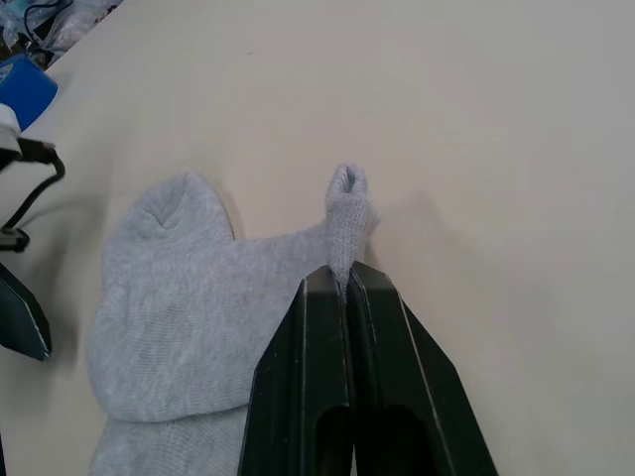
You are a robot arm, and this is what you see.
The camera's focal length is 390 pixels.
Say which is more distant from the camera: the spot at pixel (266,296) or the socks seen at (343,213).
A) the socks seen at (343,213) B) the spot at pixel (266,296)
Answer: B
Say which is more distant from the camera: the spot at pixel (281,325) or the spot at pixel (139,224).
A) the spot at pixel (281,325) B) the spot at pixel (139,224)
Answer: B
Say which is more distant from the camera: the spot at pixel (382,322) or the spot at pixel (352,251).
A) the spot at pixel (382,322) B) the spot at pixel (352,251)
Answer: B
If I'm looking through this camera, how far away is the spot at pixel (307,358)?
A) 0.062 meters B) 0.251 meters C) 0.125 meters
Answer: A
